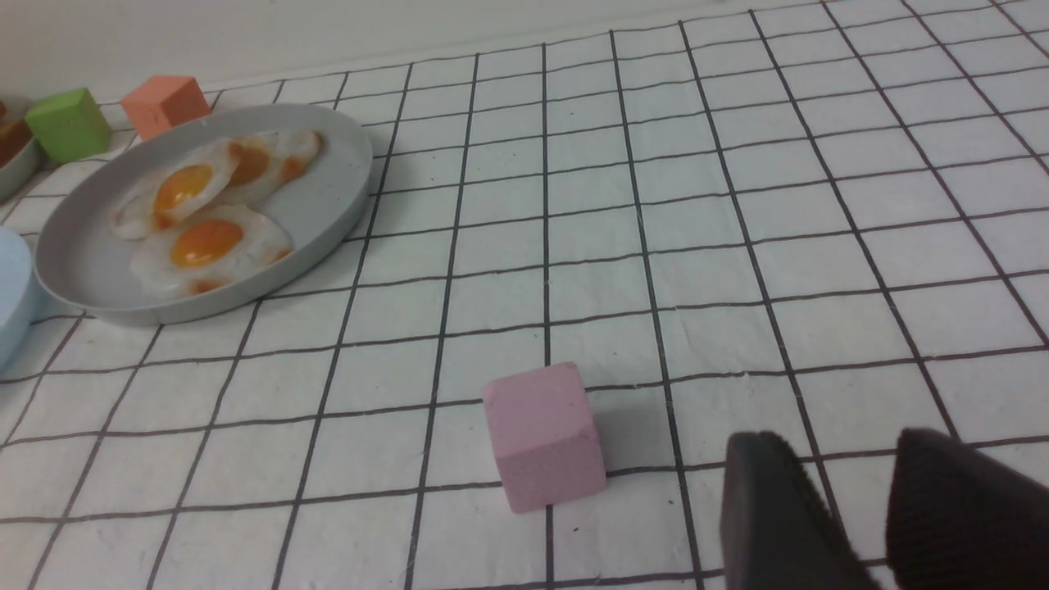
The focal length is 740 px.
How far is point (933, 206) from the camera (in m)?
0.345
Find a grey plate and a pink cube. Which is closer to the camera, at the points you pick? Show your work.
Grey plate: at (82, 260), depth: about 41.0 cm
Pink cube: at (537, 406), depth: about 25.2 cm
Compare the depths: 25.2 < 41.0
Closer: pink cube
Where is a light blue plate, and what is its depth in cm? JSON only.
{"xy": [20, 293], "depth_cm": 37.6}
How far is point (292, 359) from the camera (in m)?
0.338
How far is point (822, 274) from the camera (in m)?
0.325
